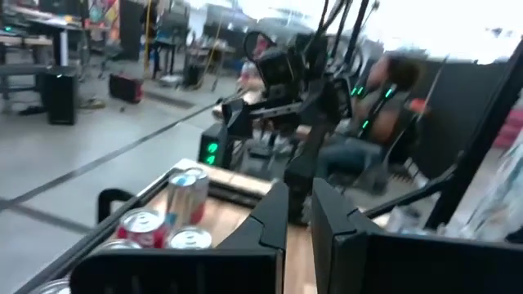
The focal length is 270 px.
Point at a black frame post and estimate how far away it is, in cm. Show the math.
Position in the image: (505, 96)
Edges: (474, 134), (492, 143)
Apparent size = √((492 - 474)² + (143 - 134)²) = 20 px
Real size ≈ 4.3 cm
Depth = focal length × real size / apparent size = 270 × 4.3 / 20 = 58.0 cm
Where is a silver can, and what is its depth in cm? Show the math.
Position in the image: (191, 238)
Edges: (167, 238), (211, 238)
Apparent size = 211 - 167 = 44 px
Real size ≈ 5.7 cm
Depth = focal length × real size / apparent size = 270 × 5.7 / 44 = 35.0 cm
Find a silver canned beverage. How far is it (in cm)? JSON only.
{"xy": [182, 182], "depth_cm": 55.9}
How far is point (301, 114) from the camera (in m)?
0.29
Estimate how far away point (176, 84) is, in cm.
573.6
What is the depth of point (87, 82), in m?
4.60
